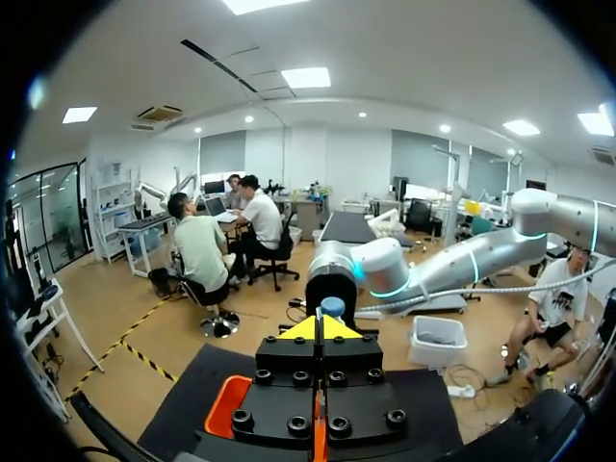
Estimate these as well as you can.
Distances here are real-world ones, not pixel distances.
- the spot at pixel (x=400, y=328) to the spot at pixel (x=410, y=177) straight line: 4.13m.
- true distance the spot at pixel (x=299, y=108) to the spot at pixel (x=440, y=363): 4.15m.
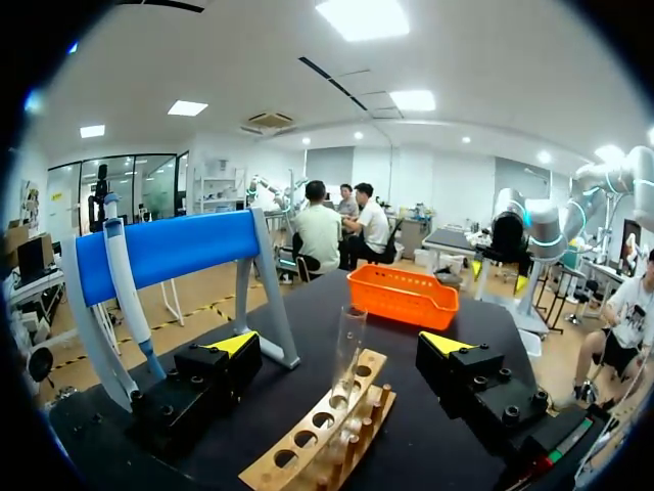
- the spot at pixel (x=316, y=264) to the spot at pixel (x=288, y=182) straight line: 4.94m.
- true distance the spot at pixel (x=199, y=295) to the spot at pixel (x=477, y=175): 5.78m.
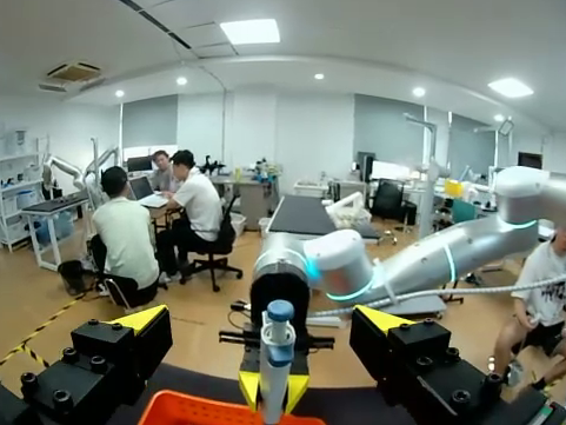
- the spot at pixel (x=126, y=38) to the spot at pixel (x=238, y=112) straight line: 2.84m.
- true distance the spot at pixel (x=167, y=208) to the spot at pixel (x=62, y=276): 1.25m.
